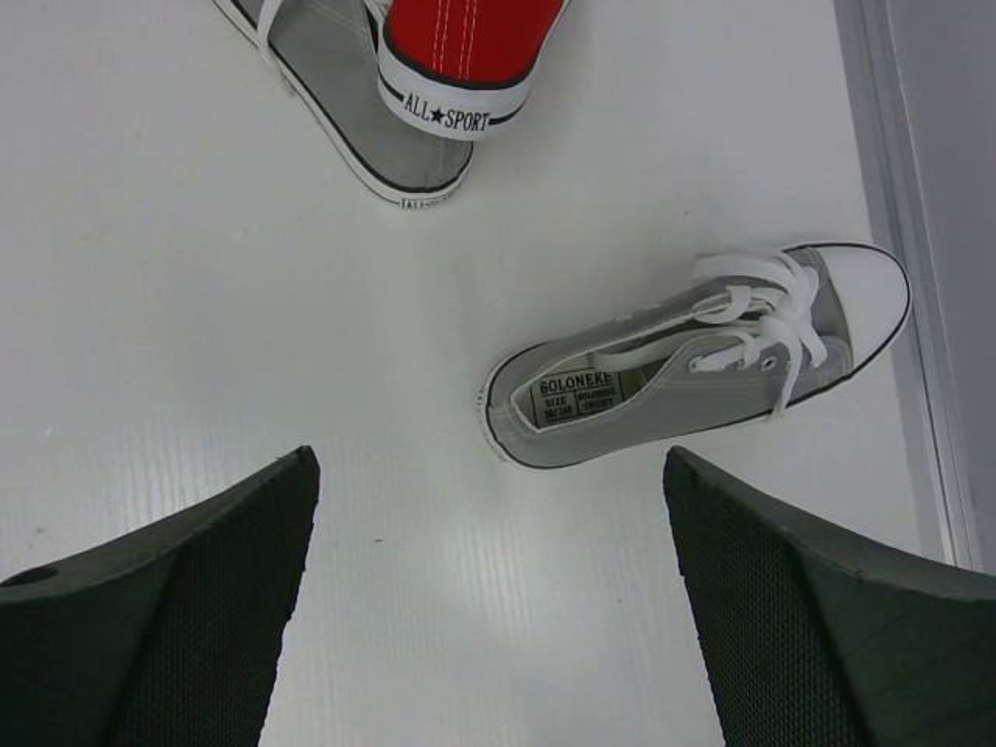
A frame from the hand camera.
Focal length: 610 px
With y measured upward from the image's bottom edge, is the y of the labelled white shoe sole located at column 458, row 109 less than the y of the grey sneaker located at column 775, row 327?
no
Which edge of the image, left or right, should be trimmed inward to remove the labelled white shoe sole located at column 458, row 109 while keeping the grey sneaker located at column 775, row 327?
left
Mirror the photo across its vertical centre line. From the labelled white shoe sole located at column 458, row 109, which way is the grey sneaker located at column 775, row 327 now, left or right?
left
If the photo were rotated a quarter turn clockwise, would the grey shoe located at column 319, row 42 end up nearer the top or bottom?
top
